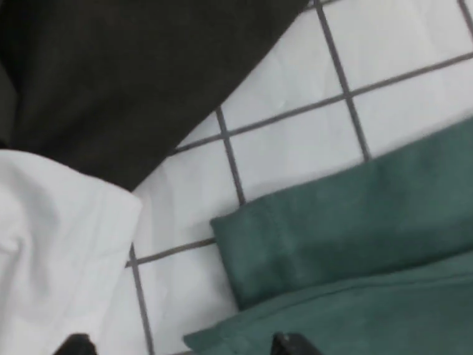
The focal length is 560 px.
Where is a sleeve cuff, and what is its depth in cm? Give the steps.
Pixel: (262, 251)
Edge pixels: (239, 210), (268, 298)
Apparent size = √((268 − 239)² + (298 − 210)²) = 93 px
Physical size ≈ 3.4 cm
Depth = focal length × physical size ÷ apparent size = 560 × 3.4 ÷ 93 = 20.5 cm
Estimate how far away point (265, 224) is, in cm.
20.8
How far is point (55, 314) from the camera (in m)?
0.202
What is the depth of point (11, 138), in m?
0.198
